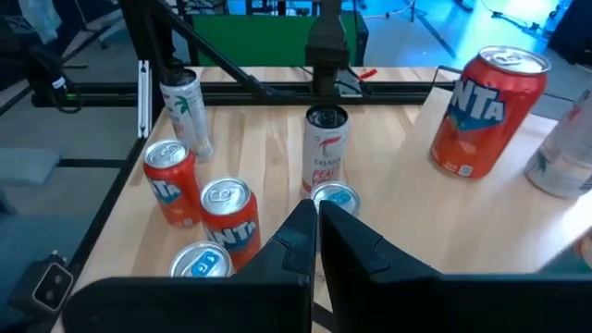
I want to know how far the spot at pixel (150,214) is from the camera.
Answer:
45.5 centimetres
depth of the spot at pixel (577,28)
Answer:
269.4 centimetres
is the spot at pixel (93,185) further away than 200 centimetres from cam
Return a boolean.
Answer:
false
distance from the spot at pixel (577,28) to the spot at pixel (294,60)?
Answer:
292.5 centimetres
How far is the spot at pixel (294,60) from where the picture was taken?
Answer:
147.0 centimetres
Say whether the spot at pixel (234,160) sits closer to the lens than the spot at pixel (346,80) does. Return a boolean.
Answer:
true
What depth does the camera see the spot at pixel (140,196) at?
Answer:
48.0 centimetres
